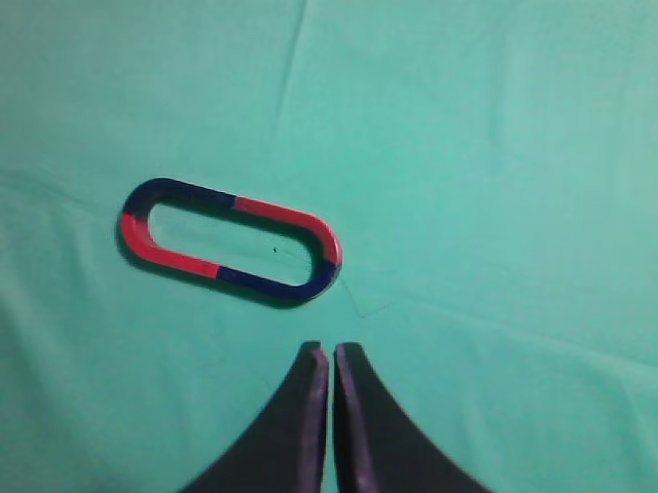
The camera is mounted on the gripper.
### Depth to the magnet at <283, 285>, please.
around 37.9 cm

### Along the viewing direction, how far away is pixel <15, 58>?
around 43.6 cm

### Which of these two is further from the camera: pixel <309, 307>, pixel <413, 449>?
pixel <309, 307>

